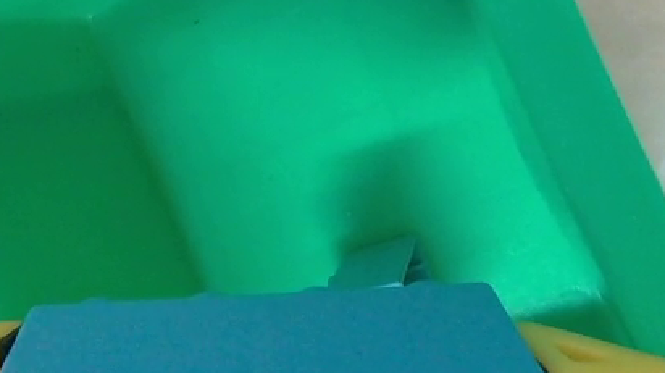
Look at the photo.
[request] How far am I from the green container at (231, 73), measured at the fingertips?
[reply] 9.2 cm
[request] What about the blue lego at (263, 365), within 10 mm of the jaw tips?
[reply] no
